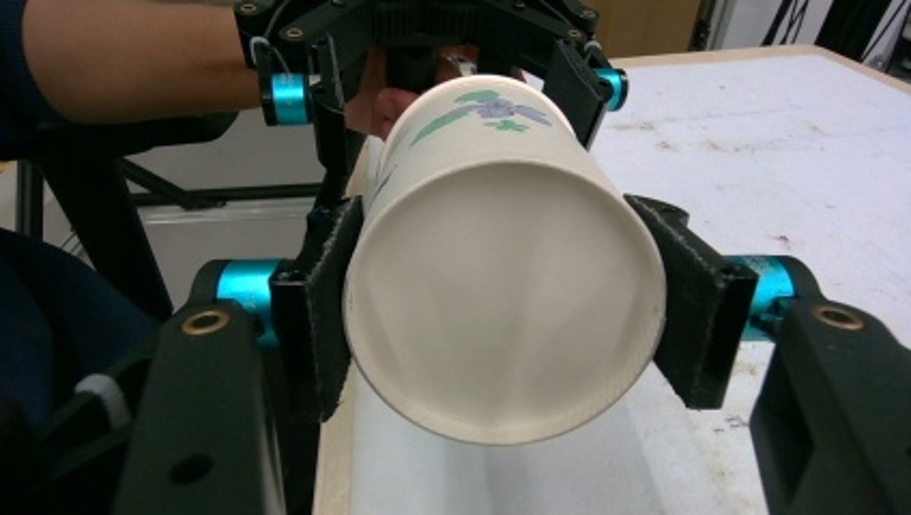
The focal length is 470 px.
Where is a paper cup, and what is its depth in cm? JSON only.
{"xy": [503, 284], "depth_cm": 8.0}
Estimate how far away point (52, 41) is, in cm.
28.5
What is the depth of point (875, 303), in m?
0.243
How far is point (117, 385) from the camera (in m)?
0.065
